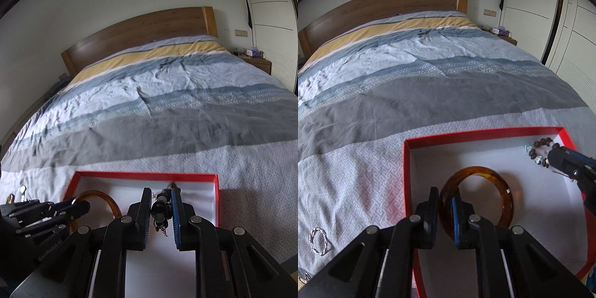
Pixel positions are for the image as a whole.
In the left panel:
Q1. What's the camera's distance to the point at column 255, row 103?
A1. approximately 26.0 centimetres

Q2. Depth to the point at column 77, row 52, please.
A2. approximately 129.6 centimetres

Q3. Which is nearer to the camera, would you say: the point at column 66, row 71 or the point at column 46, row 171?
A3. the point at column 46, row 171

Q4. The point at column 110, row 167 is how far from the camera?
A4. approximately 24.1 centimetres

